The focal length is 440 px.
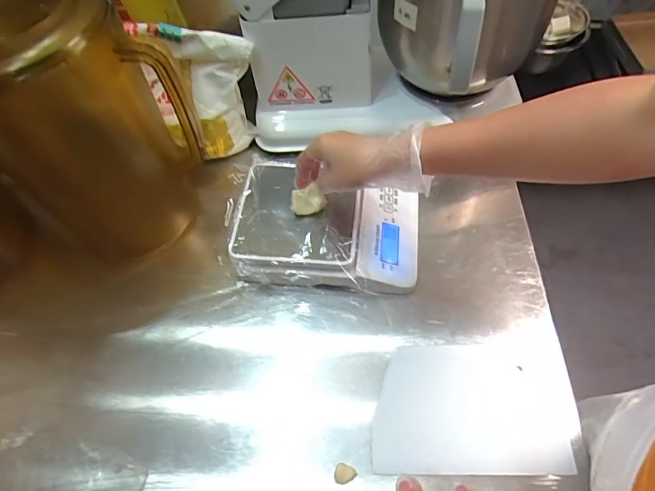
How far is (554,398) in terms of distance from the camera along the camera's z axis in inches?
18.11

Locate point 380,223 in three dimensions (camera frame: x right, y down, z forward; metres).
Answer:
(0.066, -0.027, 0.553)

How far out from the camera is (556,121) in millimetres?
361

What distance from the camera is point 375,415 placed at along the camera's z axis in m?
0.46

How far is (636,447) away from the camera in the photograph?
0.36 metres

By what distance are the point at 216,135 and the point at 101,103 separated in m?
0.20

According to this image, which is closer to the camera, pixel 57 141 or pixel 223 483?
pixel 223 483

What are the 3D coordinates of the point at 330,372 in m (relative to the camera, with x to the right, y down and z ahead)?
(0.003, 0.138, 0.482)

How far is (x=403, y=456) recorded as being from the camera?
43.7 centimetres

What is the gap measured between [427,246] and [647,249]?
1455mm

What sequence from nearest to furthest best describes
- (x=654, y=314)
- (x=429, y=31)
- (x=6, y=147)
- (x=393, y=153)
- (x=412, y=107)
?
(x=393, y=153) → (x=6, y=147) → (x=429, y=31) → (x=412, y=107) → (x=654, y=314)

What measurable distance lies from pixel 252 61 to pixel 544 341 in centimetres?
50.2

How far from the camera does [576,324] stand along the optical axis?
1.53 metres

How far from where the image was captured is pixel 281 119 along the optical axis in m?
0.67

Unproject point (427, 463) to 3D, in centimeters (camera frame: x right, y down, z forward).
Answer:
(9.7, 21.3, 43.3)

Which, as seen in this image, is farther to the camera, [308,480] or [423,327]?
[423,327]

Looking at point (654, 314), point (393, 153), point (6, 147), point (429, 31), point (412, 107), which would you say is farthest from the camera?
point (654, 314)

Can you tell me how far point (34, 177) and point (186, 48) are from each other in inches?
9.38

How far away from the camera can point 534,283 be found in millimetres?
530

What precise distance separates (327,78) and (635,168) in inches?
15.96

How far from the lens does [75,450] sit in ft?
1.51

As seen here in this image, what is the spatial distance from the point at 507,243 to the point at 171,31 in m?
0.50

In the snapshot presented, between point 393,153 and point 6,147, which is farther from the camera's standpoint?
point 6,147
